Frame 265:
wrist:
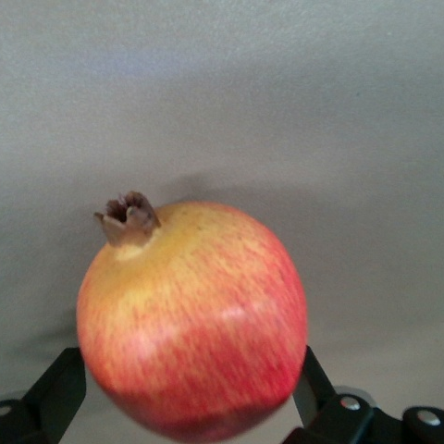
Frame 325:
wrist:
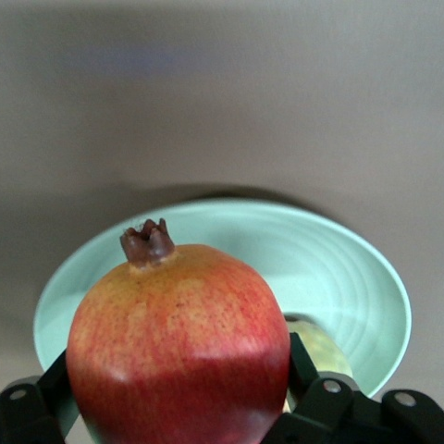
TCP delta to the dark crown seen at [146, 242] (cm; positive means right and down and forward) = [-1.2, -5.8, -3.7]
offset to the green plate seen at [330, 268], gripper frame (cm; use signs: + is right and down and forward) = [+8.0, -2.8, +4.5]
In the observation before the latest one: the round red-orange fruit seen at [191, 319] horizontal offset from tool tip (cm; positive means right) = +0.5
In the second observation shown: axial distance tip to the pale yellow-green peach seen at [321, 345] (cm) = 5.5
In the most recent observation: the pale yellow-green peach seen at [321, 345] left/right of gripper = right
